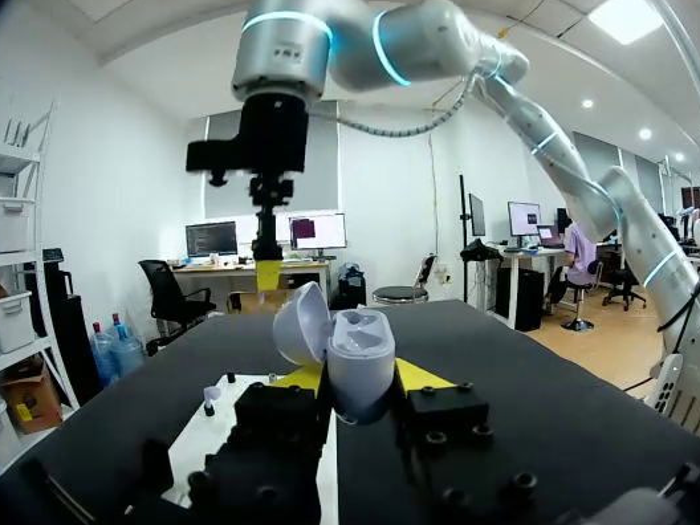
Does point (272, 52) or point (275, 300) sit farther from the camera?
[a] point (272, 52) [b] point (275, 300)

b

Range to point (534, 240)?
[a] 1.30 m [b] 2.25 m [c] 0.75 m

b

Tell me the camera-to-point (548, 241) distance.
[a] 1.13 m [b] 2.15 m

b

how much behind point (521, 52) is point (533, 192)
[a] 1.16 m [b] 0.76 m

a

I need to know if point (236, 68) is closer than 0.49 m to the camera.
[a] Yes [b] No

a

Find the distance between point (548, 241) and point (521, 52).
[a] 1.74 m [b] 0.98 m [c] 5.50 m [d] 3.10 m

a

